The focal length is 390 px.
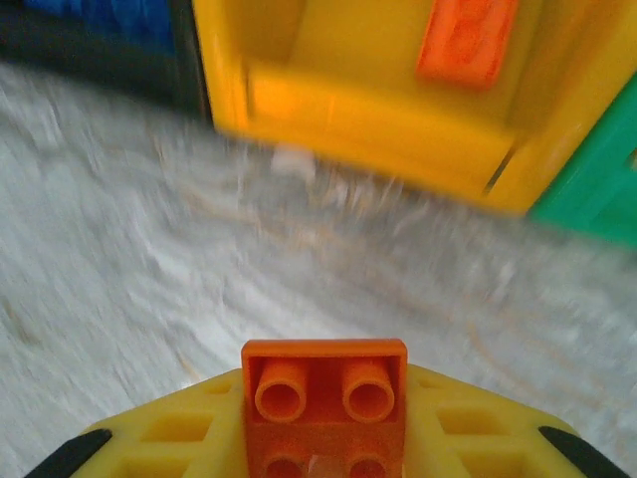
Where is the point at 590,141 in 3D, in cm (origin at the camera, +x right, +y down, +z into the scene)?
(7.5, -2.7, 10.7)

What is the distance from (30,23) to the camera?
0.496 feet

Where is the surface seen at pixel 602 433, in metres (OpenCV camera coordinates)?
(0.115, 0.079, 0.157)

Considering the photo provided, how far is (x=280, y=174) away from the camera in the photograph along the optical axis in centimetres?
18.0

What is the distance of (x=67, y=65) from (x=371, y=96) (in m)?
0.129

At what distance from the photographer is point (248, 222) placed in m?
0.182

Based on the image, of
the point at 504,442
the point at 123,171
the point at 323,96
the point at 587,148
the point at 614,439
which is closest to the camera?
the point at 504,442

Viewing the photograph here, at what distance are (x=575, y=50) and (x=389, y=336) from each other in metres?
0.122

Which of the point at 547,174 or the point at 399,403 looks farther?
the point at 547,174

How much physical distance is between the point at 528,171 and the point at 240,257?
0.404 ft

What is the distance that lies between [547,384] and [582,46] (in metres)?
0.129

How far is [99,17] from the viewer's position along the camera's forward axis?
0.167 m

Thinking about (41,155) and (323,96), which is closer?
(323,96)

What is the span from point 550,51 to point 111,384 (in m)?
0.235

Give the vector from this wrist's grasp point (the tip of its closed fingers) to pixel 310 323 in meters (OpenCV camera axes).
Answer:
(-0.006, 0.003, 0.083)

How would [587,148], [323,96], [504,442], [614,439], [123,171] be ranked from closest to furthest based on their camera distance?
[504,442], [587,148], [323,96], [614,439], [123,171]

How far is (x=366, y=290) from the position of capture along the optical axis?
17.3cm

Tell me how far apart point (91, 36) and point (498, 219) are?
177mm

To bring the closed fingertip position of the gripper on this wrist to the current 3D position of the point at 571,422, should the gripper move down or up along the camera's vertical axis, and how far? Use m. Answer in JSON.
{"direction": "down", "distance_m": 0.040}

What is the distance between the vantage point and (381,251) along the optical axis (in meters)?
0.172

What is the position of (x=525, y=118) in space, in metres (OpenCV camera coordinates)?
(0.071, -0.042, 0.133)

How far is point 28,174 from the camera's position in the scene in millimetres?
201

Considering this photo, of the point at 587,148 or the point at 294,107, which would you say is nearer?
the point at 587,148

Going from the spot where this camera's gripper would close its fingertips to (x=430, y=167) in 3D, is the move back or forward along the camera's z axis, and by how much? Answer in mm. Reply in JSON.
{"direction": "forward", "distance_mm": 41}

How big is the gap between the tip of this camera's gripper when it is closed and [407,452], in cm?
2.9

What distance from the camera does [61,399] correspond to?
0.197 metres

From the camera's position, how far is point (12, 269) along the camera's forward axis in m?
0.202
